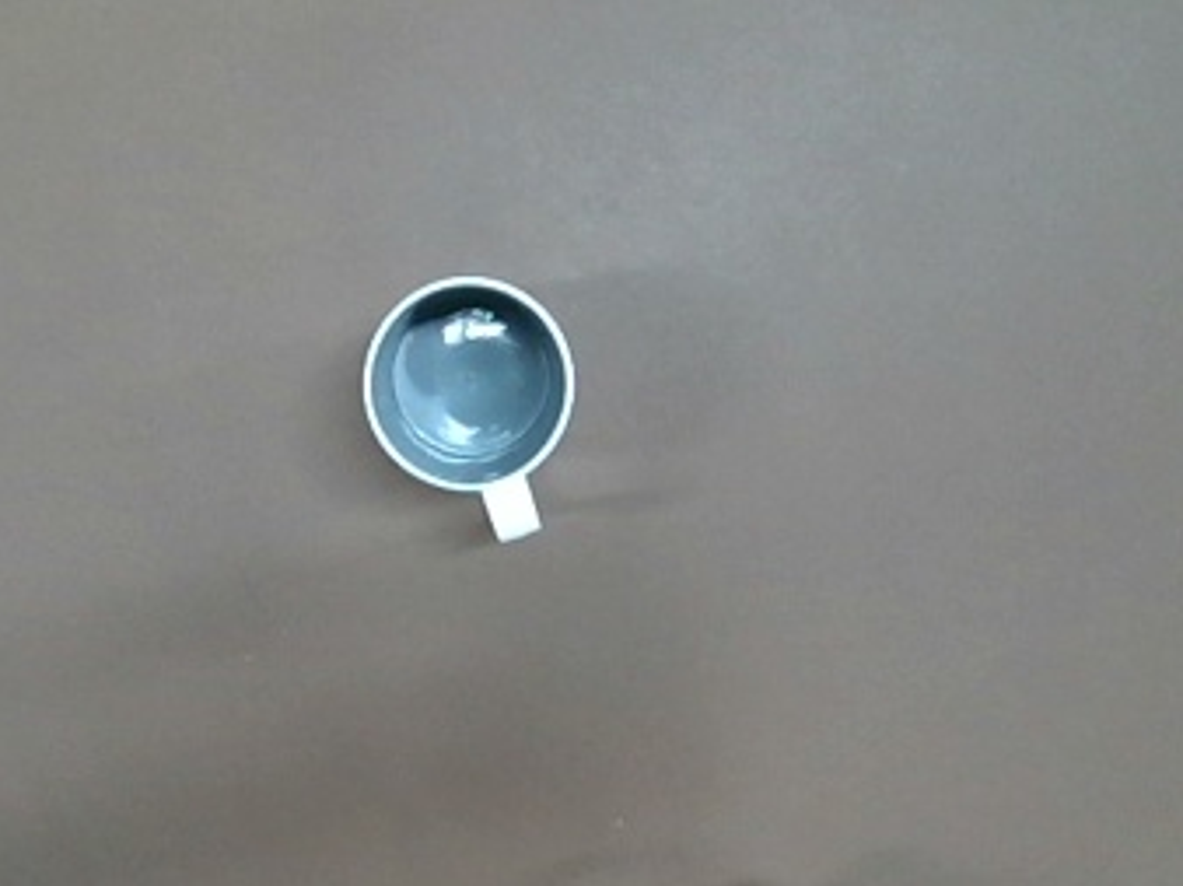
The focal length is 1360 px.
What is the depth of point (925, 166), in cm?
59.5
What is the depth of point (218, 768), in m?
0.65
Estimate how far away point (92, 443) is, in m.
0.63
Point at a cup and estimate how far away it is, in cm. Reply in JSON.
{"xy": [474, 379], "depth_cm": 60.2}
